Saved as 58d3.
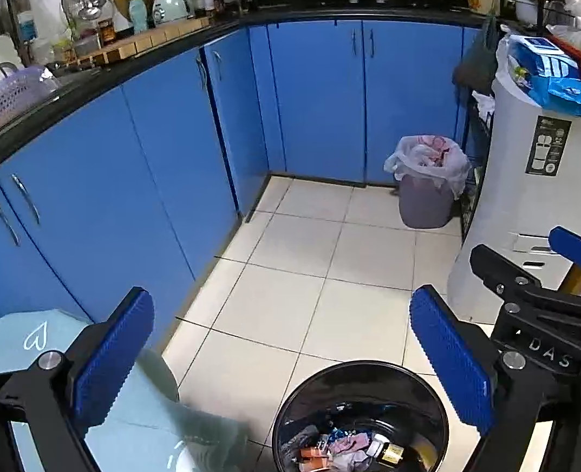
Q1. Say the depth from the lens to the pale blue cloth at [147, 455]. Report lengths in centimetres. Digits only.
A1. 22.9

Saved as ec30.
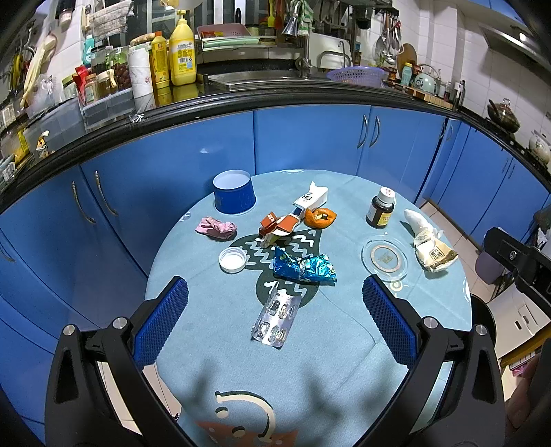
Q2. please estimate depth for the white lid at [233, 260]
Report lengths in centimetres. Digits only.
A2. 30.5

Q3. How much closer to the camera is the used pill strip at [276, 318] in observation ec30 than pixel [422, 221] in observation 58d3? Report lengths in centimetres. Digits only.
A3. 99.8

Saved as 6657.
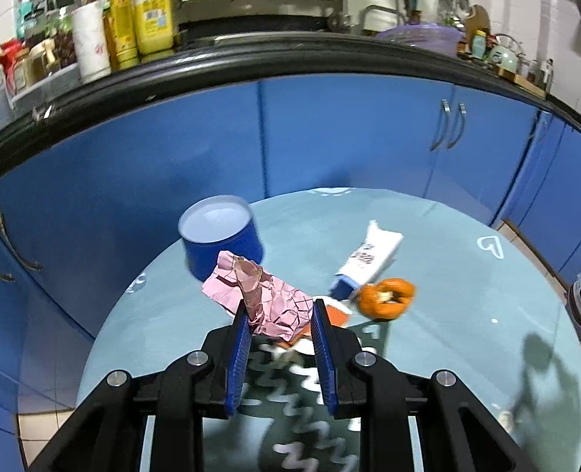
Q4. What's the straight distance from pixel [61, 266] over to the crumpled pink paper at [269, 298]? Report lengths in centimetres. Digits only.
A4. 32.8

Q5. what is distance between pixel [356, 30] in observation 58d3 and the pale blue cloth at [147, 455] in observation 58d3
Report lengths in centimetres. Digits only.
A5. 127.8

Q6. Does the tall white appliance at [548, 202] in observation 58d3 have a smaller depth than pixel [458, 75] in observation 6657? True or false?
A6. False.

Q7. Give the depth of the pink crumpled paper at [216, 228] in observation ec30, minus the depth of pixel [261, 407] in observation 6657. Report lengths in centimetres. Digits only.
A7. 15.3

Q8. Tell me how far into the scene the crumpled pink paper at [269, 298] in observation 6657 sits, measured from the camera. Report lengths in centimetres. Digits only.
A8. 11.6

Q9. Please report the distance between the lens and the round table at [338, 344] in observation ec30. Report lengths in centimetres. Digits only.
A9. 21.7

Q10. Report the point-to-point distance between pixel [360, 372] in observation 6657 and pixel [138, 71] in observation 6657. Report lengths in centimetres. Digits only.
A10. 28.6

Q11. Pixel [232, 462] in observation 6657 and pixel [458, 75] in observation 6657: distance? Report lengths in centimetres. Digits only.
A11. 61.4

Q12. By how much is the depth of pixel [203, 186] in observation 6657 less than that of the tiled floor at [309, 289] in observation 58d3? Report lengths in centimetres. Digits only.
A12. 81.5

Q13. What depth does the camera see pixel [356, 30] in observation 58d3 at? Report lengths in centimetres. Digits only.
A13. 102.3

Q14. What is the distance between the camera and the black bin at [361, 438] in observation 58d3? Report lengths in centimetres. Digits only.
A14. 52.5

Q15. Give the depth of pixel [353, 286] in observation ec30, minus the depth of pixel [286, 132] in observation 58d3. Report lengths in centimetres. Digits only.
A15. -115.0

